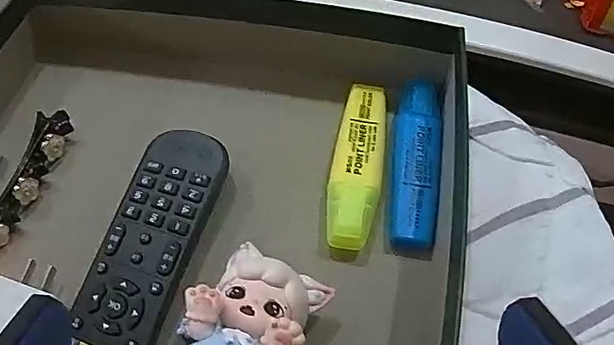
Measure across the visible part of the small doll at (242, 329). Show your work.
Actual size: about 4.4 cm
Opposite edges: (184, 315), (302, 344)
Size in pixels = sqrt((302 - 184)^2 + (344 - 315)^2) = 122 px
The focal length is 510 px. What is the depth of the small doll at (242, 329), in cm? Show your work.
Depth = focal length * actual size / size in pixels = 510 * 4.4 / 122 = 18.4 cm
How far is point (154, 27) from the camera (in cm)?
30.1
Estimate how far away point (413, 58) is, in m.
0.278
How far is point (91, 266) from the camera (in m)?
0.226
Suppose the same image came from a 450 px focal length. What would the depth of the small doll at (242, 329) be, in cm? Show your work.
Depth = focal length * actual size / size in pixels = 450 * 4.4 / 122 = 16.2 cm
